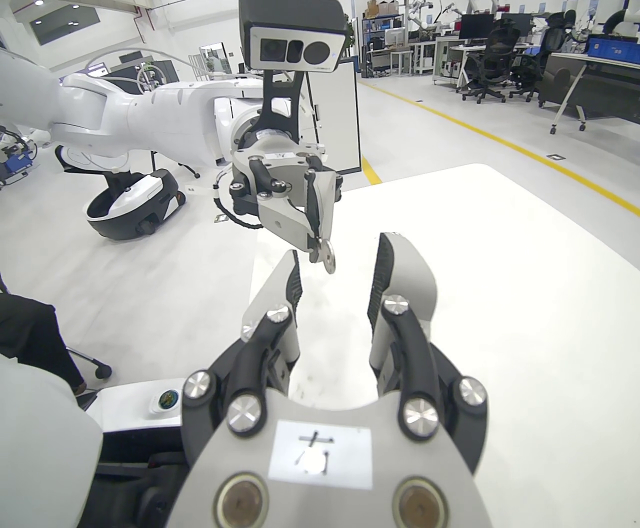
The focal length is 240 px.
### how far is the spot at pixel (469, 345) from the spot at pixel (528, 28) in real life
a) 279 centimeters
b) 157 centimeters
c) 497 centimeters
c)

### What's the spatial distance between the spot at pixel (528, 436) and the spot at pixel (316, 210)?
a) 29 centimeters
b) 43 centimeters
a)

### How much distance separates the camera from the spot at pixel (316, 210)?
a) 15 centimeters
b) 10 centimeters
a)

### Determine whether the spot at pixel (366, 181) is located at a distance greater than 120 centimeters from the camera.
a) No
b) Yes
b)

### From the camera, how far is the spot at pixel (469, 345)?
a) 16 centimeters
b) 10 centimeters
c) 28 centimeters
c)

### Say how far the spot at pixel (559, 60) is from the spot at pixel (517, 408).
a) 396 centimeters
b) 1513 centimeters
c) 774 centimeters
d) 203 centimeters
a)

